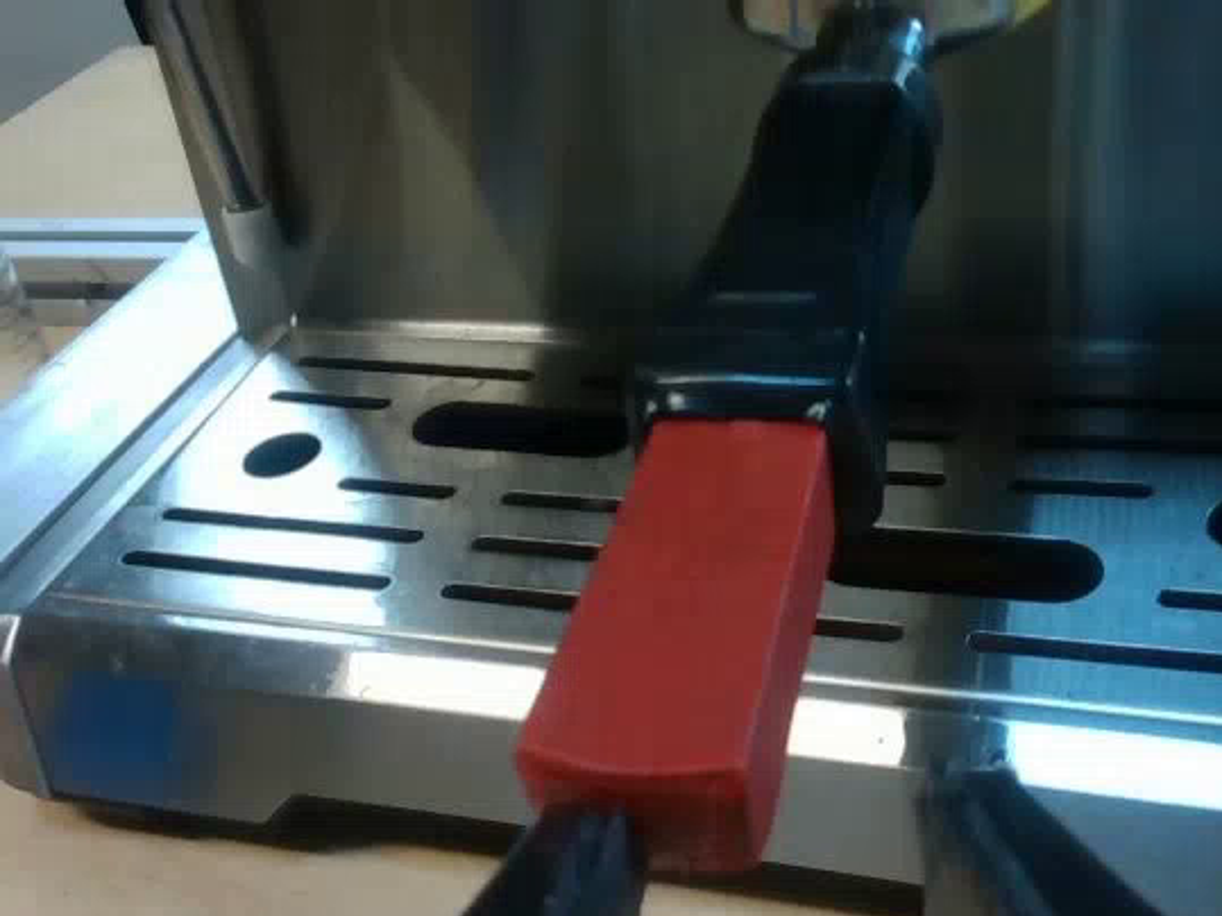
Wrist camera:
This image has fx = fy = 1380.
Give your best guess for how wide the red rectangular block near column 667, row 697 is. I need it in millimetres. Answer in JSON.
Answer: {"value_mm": 23}
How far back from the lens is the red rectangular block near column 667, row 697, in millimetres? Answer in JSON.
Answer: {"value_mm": 122}
